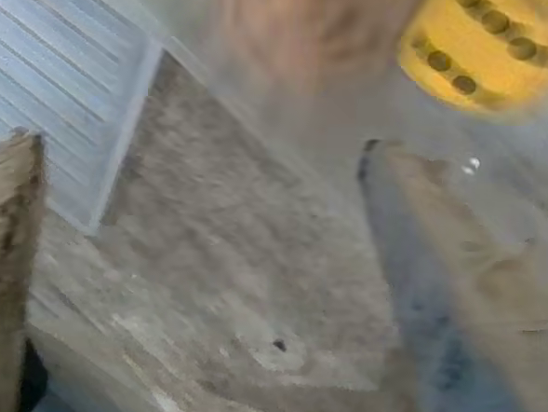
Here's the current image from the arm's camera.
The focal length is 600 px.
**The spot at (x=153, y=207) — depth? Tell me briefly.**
Relative to the camera, the spot at (x=153, y=207) sits at a depth of 0.478 m.

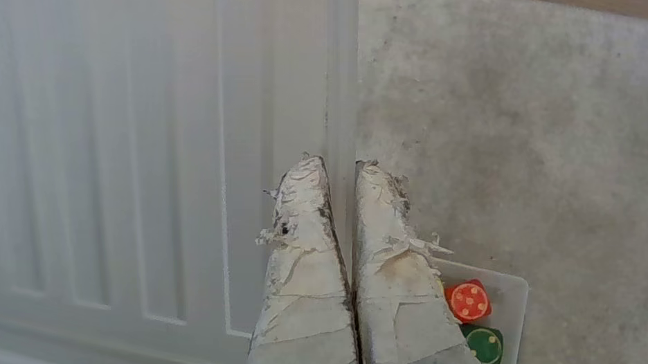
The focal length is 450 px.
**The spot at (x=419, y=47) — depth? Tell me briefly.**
Relative to the camera, the spot at (x=419, y=47) sits at a depth of 0.772 m.

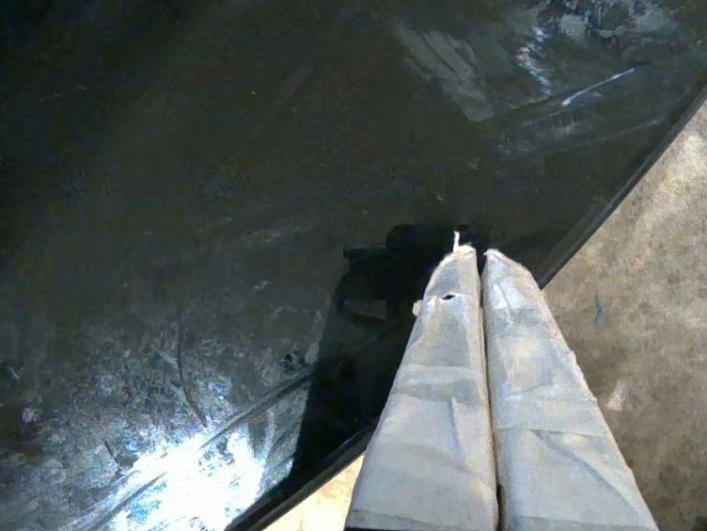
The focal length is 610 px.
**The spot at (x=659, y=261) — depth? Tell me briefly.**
Relative to the camera, the spot at (x=659, y=261) sits at a depth of 0.548 m.

